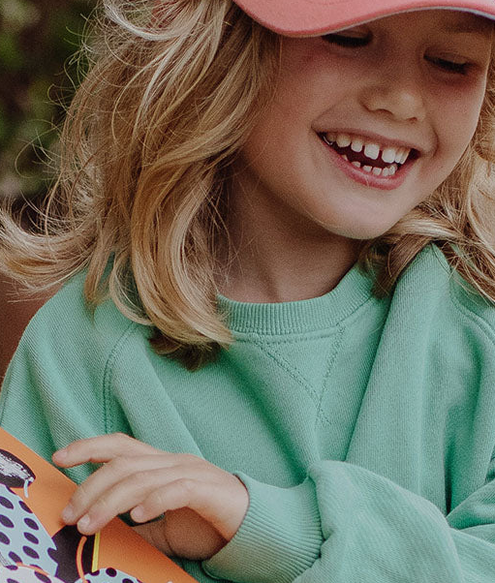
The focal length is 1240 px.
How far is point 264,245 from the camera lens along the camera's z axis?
107 centimetres

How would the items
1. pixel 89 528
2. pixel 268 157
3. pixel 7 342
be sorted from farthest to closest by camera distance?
pixel 7 342 > pixel 268 157 > pixel 89 528

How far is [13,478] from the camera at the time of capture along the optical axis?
899 millimetres

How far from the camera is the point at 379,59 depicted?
948 mm

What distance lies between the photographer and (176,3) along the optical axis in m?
1.02

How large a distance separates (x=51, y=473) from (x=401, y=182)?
1.14 ft

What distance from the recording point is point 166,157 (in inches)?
40.8

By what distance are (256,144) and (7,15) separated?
6.35ft

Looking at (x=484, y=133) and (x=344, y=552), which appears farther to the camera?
(x=484, y=133)

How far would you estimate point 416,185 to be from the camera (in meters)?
0.99

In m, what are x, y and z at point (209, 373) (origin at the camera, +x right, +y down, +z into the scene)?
(-0.03, 0.07, 1.03)

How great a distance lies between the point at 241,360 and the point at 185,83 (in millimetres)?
232

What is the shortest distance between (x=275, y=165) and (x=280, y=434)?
0.21 meters

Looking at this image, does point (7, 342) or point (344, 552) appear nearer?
point (344, 552)

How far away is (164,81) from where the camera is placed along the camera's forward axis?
3.40 feet

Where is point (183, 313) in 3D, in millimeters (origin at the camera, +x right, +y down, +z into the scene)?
(-52, 17, 1008)

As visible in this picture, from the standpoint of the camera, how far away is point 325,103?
96 cm

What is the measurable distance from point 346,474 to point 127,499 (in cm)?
16

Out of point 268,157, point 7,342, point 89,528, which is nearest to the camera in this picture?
point 89,528

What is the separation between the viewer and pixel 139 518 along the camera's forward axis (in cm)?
85

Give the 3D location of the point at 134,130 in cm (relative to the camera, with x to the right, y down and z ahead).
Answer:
(-10, -14, 107)

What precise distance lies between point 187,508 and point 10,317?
1.88 meters

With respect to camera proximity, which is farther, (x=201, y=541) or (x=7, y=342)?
(x=7, y=342)
